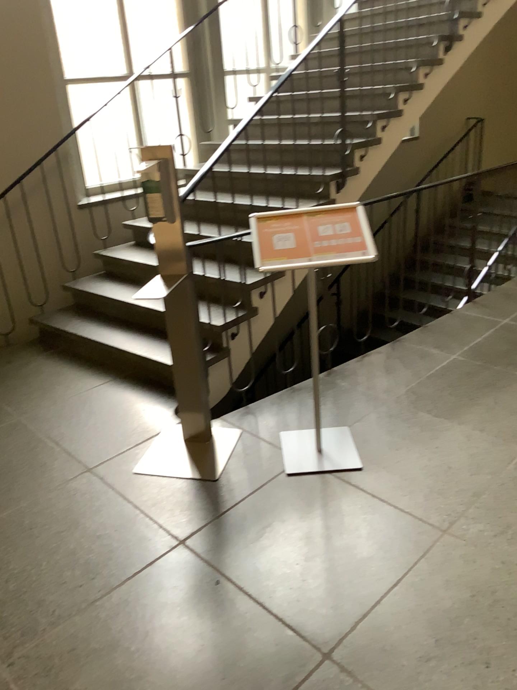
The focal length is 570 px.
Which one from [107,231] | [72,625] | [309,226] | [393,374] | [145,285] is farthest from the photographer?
[107,231]

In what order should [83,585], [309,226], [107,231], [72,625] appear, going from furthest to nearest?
[107,231], [309,226], [83,585], [72,625]

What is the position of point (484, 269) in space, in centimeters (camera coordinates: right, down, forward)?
(163, -49, 408)

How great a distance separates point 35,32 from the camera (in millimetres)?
3996

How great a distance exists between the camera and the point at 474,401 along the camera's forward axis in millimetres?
2885

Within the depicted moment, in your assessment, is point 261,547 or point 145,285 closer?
point 261,547

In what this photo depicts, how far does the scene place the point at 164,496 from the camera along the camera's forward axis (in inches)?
93.0

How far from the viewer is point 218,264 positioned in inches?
148

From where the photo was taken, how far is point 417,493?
89.6 inches

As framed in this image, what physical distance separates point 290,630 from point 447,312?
2781 millimetres

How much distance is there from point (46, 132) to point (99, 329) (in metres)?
1.59

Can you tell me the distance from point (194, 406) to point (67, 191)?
2.56 metres

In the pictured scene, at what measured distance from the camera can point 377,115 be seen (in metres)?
4.36

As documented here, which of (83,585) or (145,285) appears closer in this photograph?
(83,585)

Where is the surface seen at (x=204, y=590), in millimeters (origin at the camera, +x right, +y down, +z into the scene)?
(-175, 837, 1891)

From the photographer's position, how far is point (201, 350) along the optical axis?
293 cm

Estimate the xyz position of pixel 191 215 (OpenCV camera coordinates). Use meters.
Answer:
(-0.50, -0.92, 4.29)

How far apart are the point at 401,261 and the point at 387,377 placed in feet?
2.77

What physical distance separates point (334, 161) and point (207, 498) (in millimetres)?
2571

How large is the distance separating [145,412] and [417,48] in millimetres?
3350

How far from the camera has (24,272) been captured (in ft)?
13.8

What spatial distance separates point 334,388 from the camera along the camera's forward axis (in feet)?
10.2

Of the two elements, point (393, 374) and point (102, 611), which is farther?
point (393, 374)
